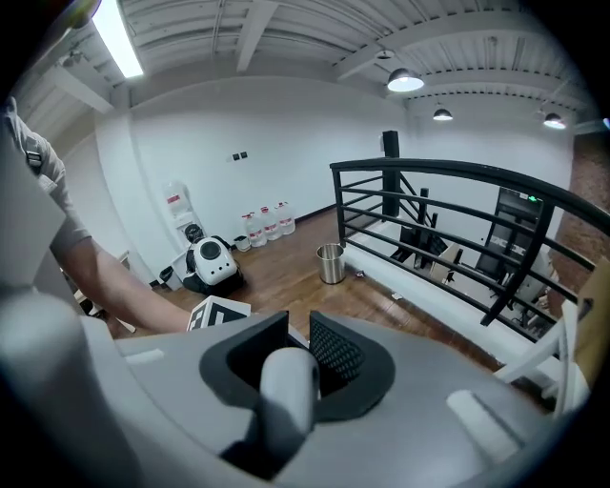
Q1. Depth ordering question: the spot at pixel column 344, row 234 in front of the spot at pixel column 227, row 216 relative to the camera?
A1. Yes

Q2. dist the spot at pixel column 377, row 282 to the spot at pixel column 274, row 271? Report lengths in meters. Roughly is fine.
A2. ~1.1 meters

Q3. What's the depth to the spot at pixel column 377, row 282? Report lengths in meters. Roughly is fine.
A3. ~1.2 meters

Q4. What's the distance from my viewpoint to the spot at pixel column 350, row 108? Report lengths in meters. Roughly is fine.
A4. ~2.4 meters

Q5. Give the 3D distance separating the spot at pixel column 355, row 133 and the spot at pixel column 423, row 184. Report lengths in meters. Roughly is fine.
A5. ~3.7 meters

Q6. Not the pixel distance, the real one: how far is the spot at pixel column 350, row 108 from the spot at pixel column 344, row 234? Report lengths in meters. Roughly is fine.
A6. ~3.0 meters

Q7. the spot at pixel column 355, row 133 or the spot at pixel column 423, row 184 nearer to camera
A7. The spot at pixel column 355, row 133

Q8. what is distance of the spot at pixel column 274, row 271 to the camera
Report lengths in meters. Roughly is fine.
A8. ~1.6 meters

